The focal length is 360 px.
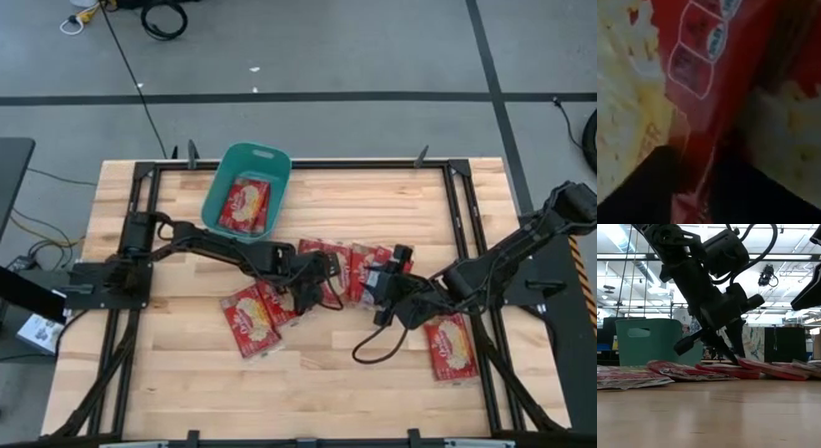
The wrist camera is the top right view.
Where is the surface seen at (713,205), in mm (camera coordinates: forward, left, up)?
(97, -1, -25)

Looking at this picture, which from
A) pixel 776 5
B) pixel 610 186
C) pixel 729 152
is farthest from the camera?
pixel 610 186

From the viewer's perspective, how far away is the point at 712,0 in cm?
8.5

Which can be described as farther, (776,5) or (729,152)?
(729,152)

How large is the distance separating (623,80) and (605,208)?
2.08 inches

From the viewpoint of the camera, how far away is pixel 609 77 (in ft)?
0.370

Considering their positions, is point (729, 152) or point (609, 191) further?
point (609, 191)

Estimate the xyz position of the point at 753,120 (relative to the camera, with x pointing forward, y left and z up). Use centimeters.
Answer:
(10.4, -1.2, -0.2)

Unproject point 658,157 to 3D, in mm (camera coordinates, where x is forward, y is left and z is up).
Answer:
(94, 13, -12)

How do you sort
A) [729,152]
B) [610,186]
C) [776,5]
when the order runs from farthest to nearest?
[610,186] > [729,152] > [776,5]

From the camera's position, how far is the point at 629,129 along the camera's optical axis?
115 mm

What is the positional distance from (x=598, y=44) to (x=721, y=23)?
4.6 centimetres

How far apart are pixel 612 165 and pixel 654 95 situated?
37mm

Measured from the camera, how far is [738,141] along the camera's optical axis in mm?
107

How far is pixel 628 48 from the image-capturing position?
0.104 m

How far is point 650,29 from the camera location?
0.098 m

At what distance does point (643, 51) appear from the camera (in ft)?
0.333

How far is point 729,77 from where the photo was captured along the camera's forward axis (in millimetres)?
90

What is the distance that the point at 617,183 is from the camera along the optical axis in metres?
0.126

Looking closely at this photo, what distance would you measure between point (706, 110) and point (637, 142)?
0.101 ft

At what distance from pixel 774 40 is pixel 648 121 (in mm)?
43

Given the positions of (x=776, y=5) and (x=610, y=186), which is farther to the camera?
(x=610, y=186)
